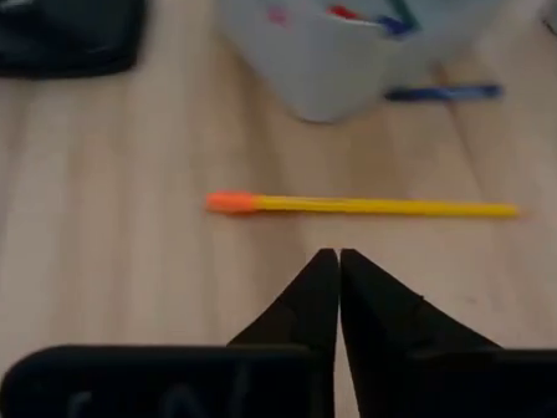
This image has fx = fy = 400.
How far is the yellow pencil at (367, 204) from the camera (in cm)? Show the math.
Real size ≈ 18.0 cm
Edges: (205, 203), (517, 206)
Apparent size = √((517 - 205)² + (206 - 203)²) = 312 px
Distance = focal length × real size / apparent size = 400 × 18.0 / 312 = 23.1 cm
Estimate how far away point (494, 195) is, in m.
0.245
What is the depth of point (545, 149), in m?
0.272
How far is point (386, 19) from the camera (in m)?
0.299
